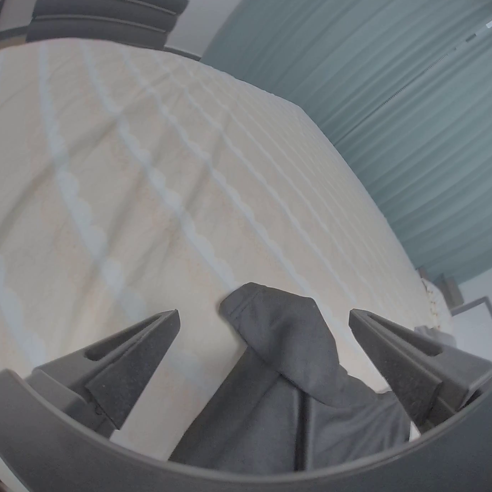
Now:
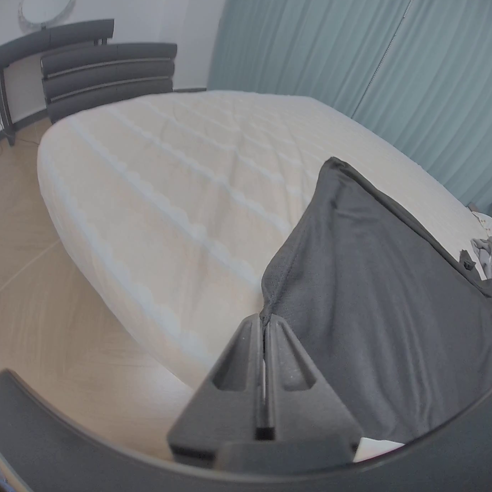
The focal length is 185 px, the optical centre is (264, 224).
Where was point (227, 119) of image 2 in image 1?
[124, 92]
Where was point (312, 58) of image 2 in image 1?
[319, 68]
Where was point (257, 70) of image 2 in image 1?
[258, 59]
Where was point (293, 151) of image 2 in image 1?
[191, 173]
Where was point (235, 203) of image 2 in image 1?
out of view
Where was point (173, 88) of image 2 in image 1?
[163, 45]
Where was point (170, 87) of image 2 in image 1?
[162, 43]
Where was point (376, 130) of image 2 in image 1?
[354, 166]
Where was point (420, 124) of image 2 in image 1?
[401, 176]
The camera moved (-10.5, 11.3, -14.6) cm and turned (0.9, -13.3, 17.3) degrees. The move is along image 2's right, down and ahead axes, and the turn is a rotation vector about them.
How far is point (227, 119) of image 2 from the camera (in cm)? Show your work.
Same point in image 1: (124, 92)
Lens distortion: too large to triangulate
Estimated depth: about 37.1 cm
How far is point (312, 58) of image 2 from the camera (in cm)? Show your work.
Same point in image 1: (319, 68)
Lens distortion: too large to triangulate
Estimated depth: about 119.8 cm
